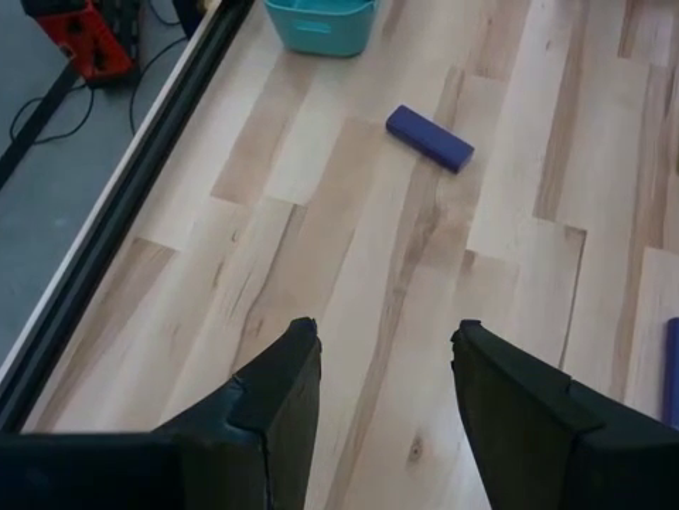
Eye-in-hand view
The gripper should point straight at the purple block at (429, 138). How far must it move in each in-plane direction? Use inches. Leave out the unit. Count right and down as positive.
2.3, -0.8
How deep is the purple block at (429, 138) relative to the fingertips, in the gripper's pointing direction? Use inches. Leave out the unit.
11.8
